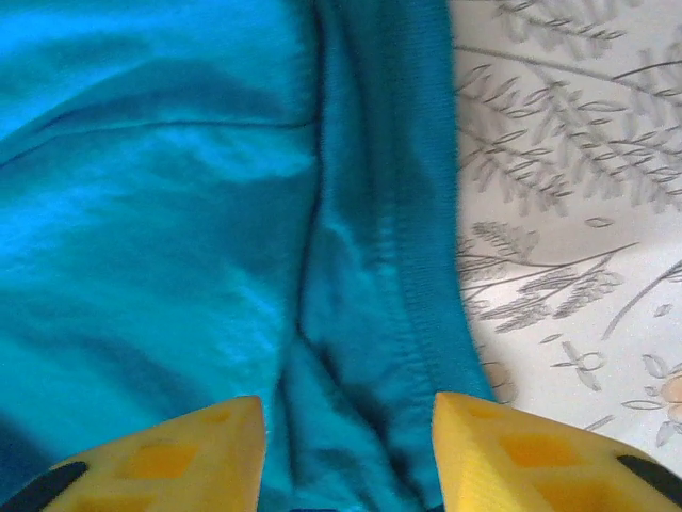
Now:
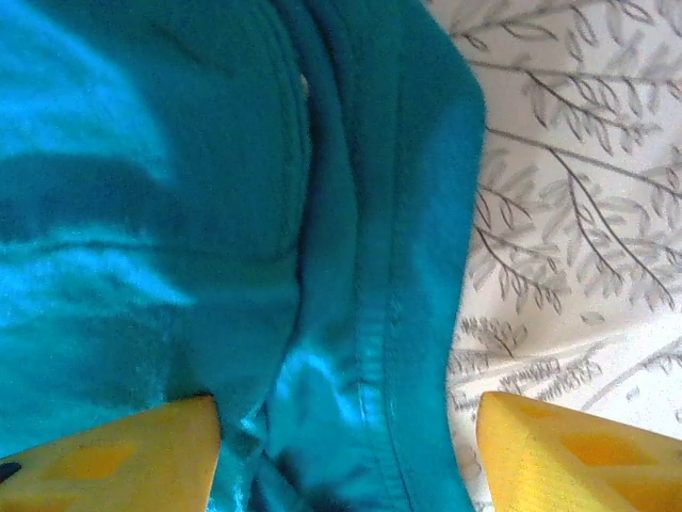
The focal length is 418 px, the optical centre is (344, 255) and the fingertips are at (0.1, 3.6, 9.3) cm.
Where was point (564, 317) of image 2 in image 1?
[569, 221]
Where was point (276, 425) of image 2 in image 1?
[312, 306]
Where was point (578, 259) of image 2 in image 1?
[570, 162]
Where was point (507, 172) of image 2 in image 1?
[491, 86]
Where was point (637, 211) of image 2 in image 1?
[620, 114]
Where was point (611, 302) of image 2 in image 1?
[614, 205]
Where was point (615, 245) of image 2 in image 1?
[605, 148]
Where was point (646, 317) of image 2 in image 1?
[656, 222]
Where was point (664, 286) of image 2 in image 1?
[666, 189]
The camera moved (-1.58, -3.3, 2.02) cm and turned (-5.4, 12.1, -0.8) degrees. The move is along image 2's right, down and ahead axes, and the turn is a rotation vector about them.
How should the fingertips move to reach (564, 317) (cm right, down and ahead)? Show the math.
Match in image 1: (569, 221)
Lens distortion: small
Corrected for the turn = (569, 221) rotated by (5.4, -12.1, 0.8) degrees = (468, 188)
Shift in y = 188 − 317 = -129 px
Pixels from centre = 188 − 255 = -67 px
Depth = (focal length × move down − pixels from centre × move ahead) ÷ shift = (418 × (-3.3) − (-67) × 2.02) ÷ (-129) = (-1379.4 − (-135.34)) ÷ (-129) = -1244.06 ÷ (-129) = 9.6 cm
Right of the camera = (x − centre x) × depth ÷ focal length = (564 − 344) × 9.6 ÷ 418 = 5.1 cm
Down from the camera = (y − centre y) × depth ÷ focal length = (317 − 255) × 9.6 ÷ 418 = 1.4 cm
From the fingertips = (right, down, depth) − fingertips = (5.1, 1.4, 9.6) − (0.1, 3.6, 9.3) = (5.0, -2.2, 0.3) cm
Between the fingers? no
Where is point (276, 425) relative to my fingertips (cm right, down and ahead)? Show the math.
Match in image 1: (312, 306)
Lens distortion: small
Corrected for the turn = (312, 306) rotated by (5.4, -12.1, 0.8) degrees = (220, 266)
Shift in y = 266 − 425 = -159 px
Pixels from centre = 266 − 255 = 11 px
Depth = (focal length × move down − pixels from centre × move ahead) ÷ shift = (418 × (-3.3) − 11 × 2.02) ÷ (-159) = (-1379.4 − 22.22) ÷ (-159) = -1401.62 ÷ (-159) = 8.8 cm
Right of the camera = (x − centre x) × depth ÷ focal length = (276 − 344) × 8.8 ÷ 418 = -1.4 cm
Down from the camera = (y − centre y) × depth ÷ focal length = (425 − 255) × 8.8 ÷ 418 = 3.6 cm
From the fingertips = (right, down, depth) − fingertips = (-1.4, 3.6, 8.8) − (0.1, 3.6, 9.3) = (-1.5, 0.0, -0.5) cm
Between the fingers? yes
